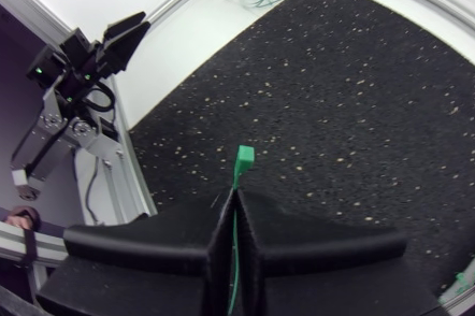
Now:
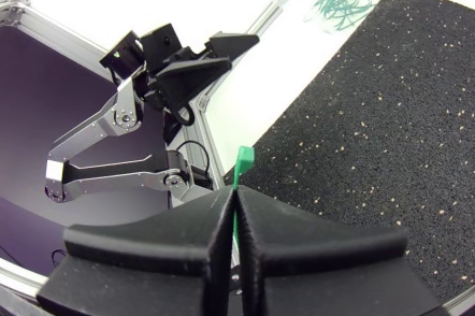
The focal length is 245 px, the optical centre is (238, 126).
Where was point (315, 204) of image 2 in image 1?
[218, 152]
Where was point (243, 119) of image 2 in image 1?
[152, 78]
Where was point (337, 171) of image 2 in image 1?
[240, 123]
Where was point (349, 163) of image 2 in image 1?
[252, 116]
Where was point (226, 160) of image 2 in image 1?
[131, 114]
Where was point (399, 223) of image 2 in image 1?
[299, 168]
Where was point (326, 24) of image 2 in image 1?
[246, 1]
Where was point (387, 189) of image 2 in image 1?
[287, 139]
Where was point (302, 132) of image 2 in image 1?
[209, 89]
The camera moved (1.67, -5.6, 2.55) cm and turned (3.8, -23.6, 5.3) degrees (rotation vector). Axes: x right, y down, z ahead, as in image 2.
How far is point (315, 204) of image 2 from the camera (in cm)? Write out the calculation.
In image 1: (218, 152)
Lens distortion: too large to triangulate
Depth: about 35.0 cm
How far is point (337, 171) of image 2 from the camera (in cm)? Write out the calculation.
In image 1: (240, 123)
Lens distortion: too large to triangulate
Depth: about 34.6 cm
